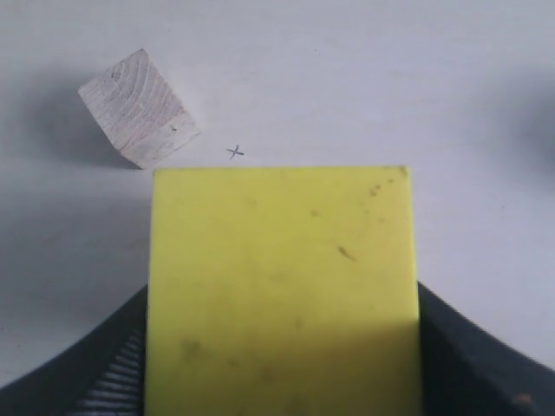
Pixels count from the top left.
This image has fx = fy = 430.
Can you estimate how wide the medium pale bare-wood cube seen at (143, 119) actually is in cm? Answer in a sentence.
The medium pale bare-wood cube seen at (143, 119) measures 3.8 centimetres across.
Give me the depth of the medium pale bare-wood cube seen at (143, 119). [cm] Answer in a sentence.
In this image, the depth of the medium pale bare-wood cube seen at (143, 119) is roughly 20.7 centimetres.
